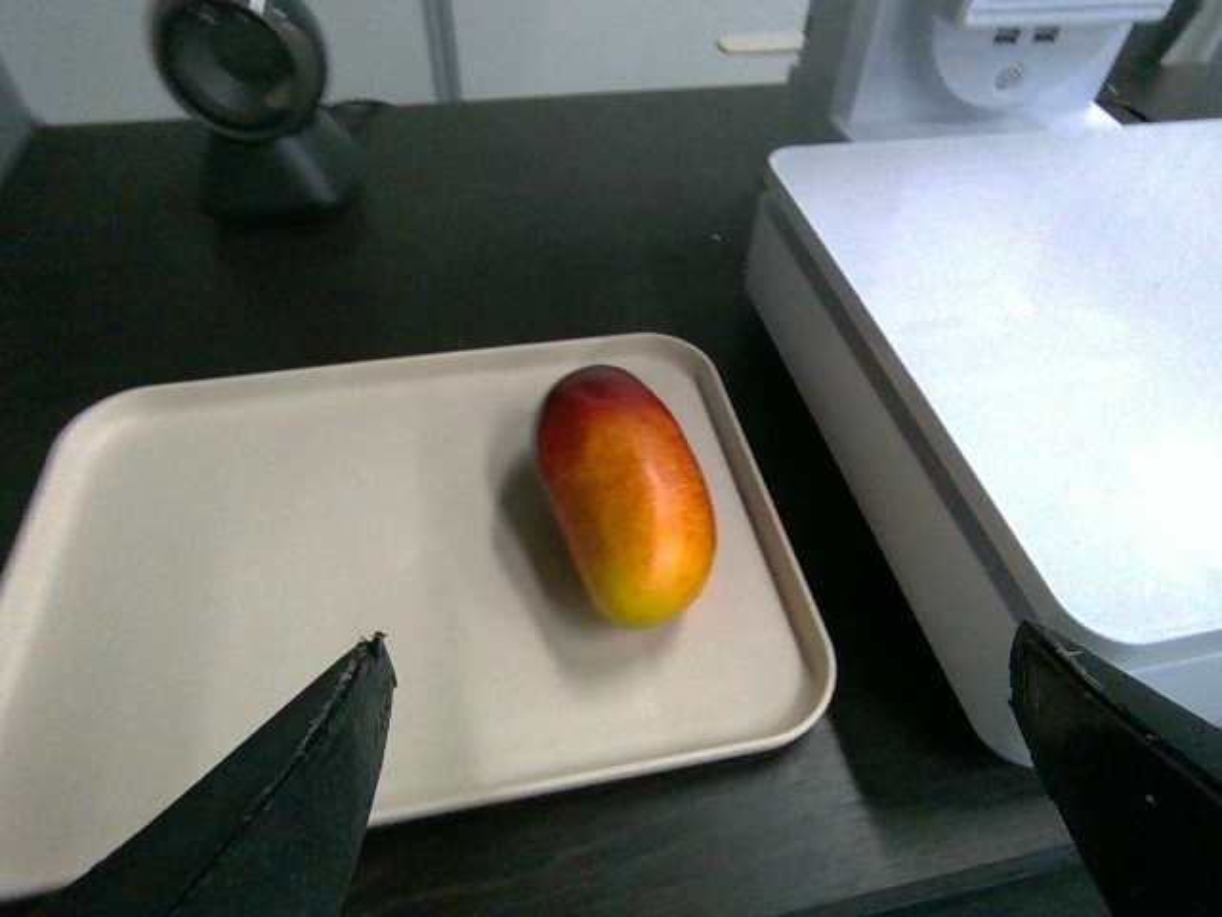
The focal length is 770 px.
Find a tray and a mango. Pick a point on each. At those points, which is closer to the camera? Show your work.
Tray: pixel (222, 530), depth ~ 31.8 cm
Mango: pixel (625, 488), depth ~ 27.1 cm
Comparison: 27.1 < 31.8
Closer to the camera: mango
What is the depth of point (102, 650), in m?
0.28
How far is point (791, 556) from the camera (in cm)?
30.1
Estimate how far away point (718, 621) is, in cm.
29.5
